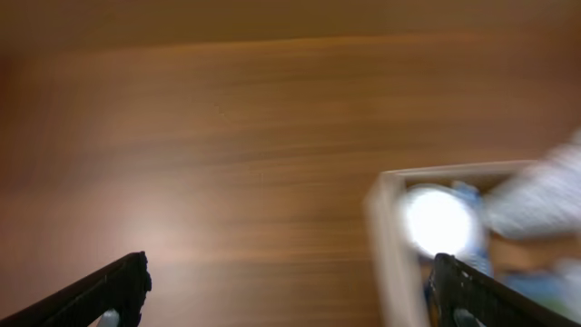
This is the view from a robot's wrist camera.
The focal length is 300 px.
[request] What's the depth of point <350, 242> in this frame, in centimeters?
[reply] around 38.6 cm
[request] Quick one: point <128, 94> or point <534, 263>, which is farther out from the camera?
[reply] point <128, 94>
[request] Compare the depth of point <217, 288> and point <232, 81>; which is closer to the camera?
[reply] point <217, 288>
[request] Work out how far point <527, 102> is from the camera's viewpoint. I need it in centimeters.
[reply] around 46.1 cm
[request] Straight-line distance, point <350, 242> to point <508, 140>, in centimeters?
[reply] around 28.8 cm
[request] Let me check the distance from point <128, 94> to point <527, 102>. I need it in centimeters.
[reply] around 65.5 cm
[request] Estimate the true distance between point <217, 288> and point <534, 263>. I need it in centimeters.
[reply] around 39.9 cm
